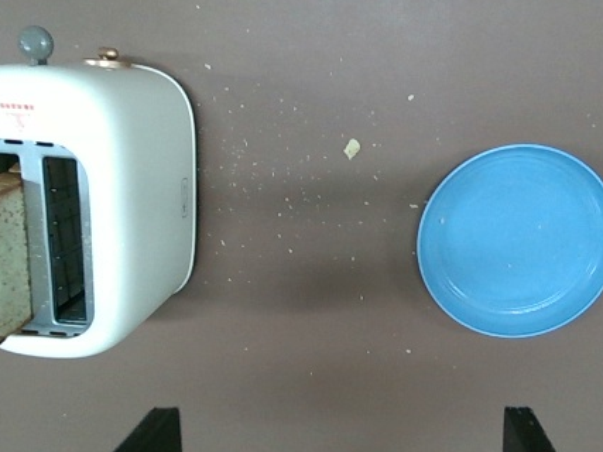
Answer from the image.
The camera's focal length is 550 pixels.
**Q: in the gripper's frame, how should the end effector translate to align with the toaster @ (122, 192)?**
left by 17.7 cm and up by 5.6 cm

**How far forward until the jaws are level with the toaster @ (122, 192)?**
23.8 cm

